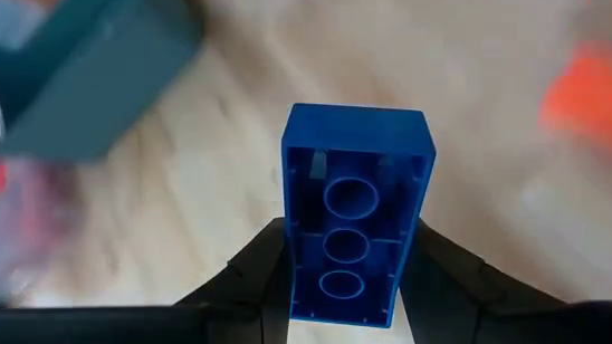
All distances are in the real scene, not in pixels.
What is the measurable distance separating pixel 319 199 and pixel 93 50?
0.227m

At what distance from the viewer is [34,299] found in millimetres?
333

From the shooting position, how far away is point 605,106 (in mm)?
171

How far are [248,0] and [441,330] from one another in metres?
0.299

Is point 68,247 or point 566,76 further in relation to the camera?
point 68,247

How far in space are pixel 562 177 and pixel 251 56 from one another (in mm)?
223

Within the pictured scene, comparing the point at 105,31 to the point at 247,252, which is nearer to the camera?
the point at 247,252

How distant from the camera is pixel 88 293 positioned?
30.4 cm

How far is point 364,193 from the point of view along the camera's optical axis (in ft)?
0.272

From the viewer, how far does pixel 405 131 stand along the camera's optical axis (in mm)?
78

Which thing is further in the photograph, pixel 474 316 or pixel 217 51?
pixel 217 51

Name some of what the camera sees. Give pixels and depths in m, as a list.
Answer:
- blue block [352,215]: 0.082 m

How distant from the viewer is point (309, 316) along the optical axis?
0.342 ft

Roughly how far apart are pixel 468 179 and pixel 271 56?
168 mm

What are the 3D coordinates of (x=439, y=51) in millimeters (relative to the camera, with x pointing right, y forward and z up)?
(82, 221, 74)

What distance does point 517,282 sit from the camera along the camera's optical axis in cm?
6.6

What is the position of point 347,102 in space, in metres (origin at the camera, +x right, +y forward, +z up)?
(0.028, 0.240, 0.046)

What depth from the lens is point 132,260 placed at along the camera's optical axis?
0.291 metres
